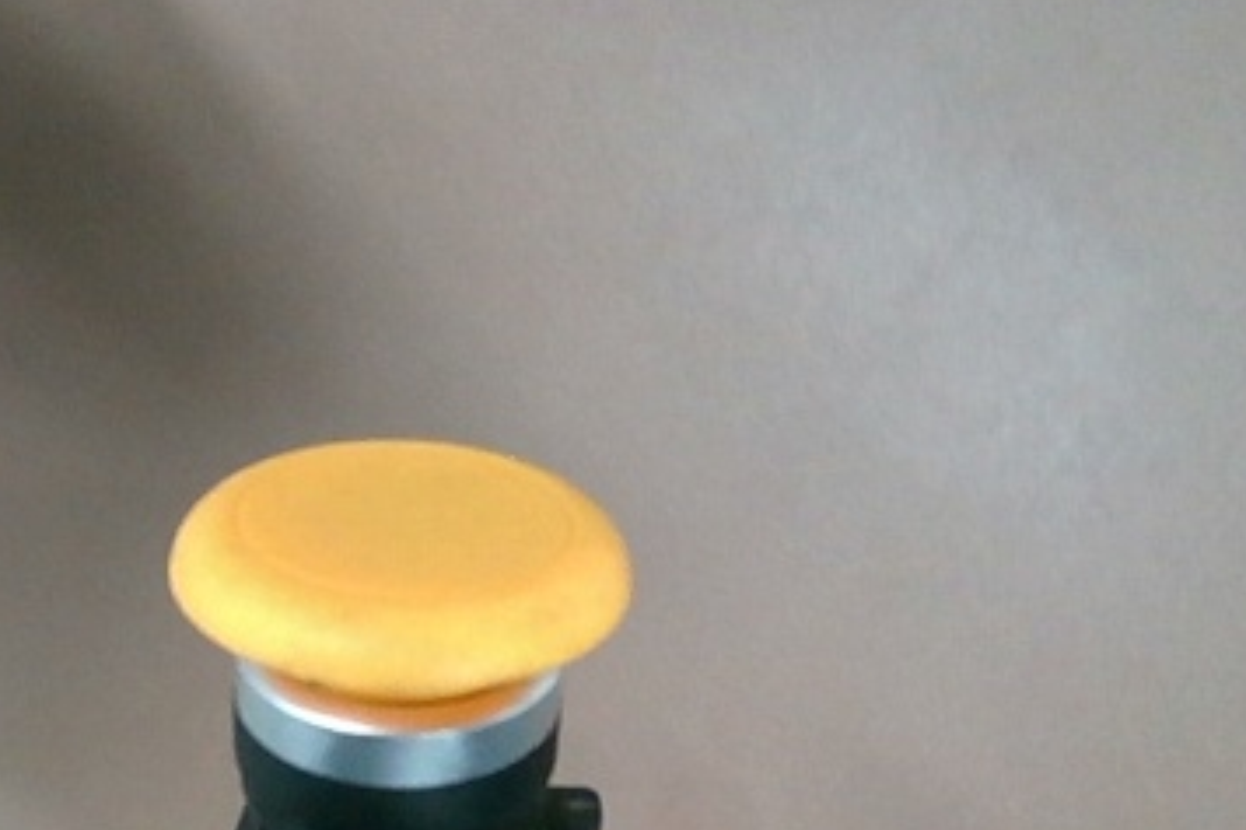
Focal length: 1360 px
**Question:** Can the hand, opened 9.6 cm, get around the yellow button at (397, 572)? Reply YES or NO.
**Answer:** YES

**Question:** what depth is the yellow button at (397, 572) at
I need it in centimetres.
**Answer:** It's about 11.1 cm away.

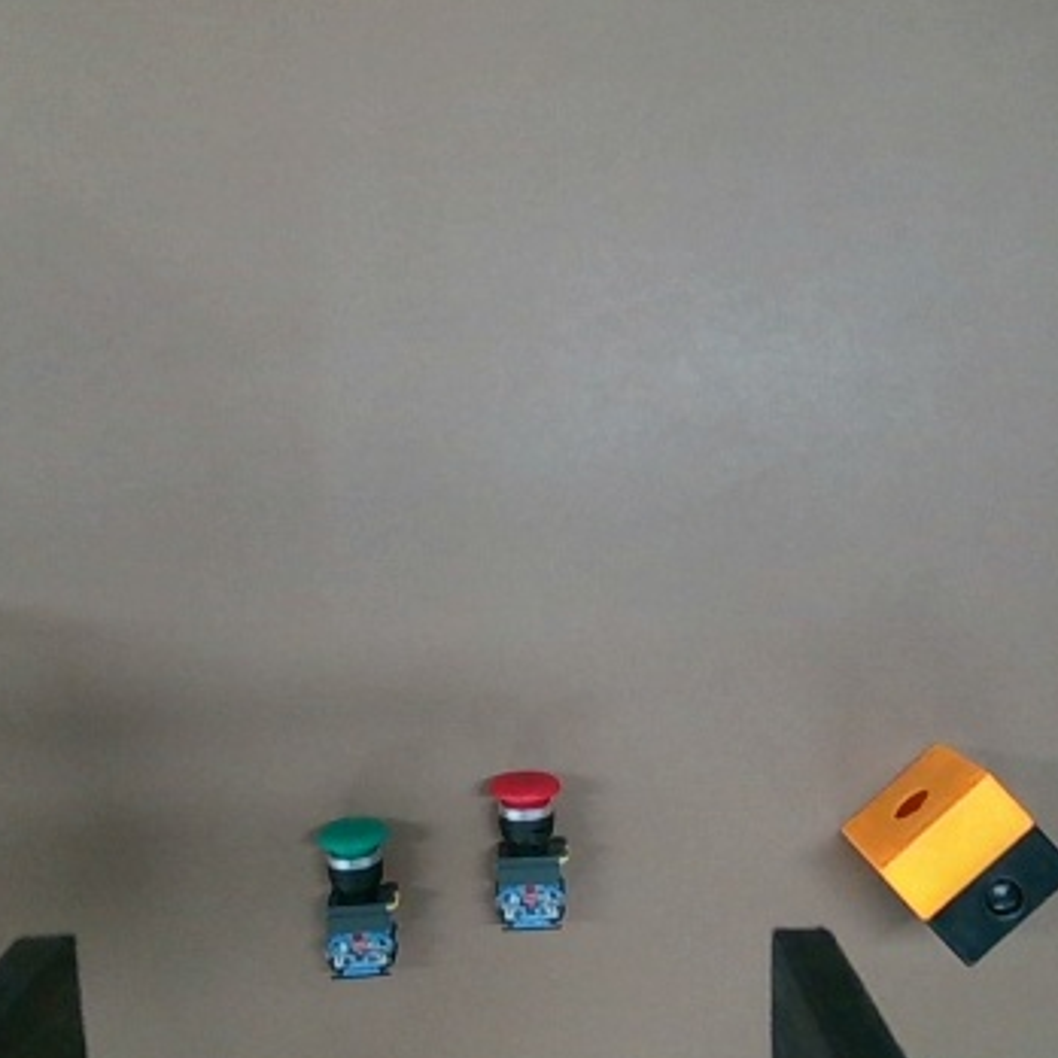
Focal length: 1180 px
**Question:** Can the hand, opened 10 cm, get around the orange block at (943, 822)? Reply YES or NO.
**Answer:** YES

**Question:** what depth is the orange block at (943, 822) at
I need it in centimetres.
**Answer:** It's about 56.0 cm away.

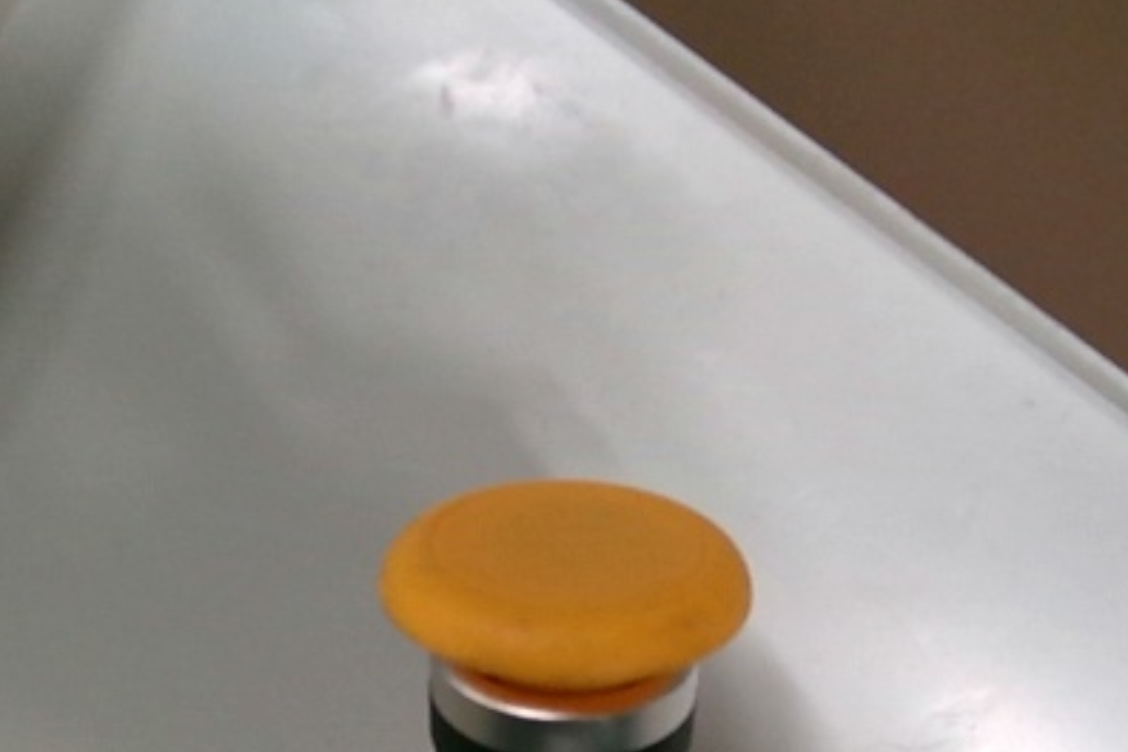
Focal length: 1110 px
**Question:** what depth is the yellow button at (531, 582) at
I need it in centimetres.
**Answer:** It's about 10.9 cm away.

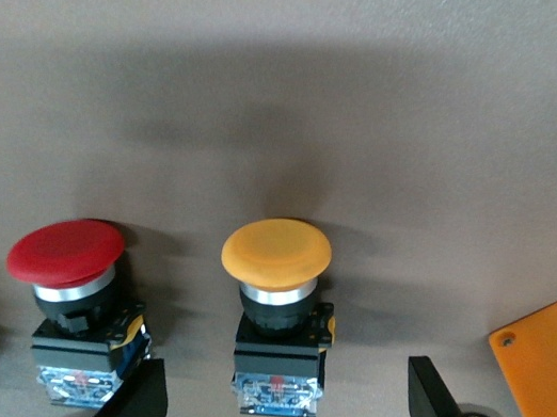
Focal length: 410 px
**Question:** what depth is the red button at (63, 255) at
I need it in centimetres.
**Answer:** It's about 14.7 cm away.

